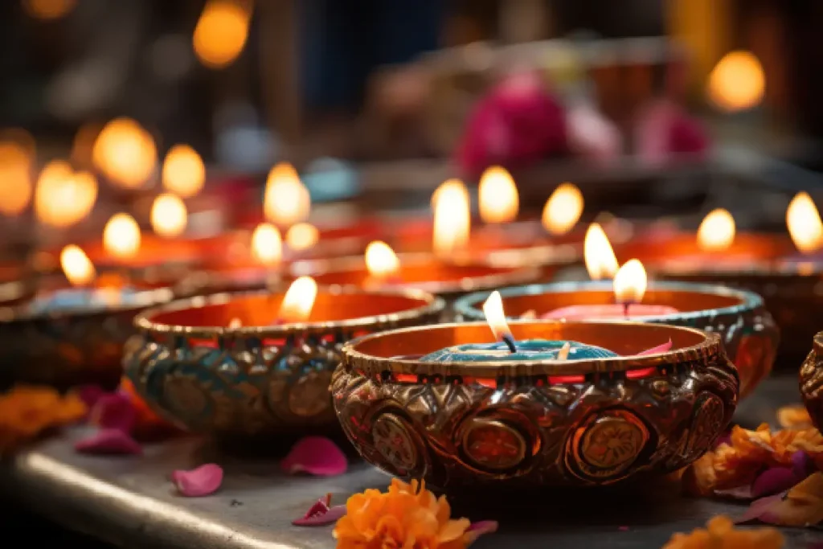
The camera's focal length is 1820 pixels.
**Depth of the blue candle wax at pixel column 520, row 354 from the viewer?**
0.45 m.

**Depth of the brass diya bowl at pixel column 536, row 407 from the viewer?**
0.43 m.

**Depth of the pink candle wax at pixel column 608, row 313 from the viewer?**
0.53 m.

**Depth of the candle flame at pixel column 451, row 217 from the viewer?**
0.75 m.

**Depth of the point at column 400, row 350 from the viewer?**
0.48 m.

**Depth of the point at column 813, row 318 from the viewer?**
0.59 m.

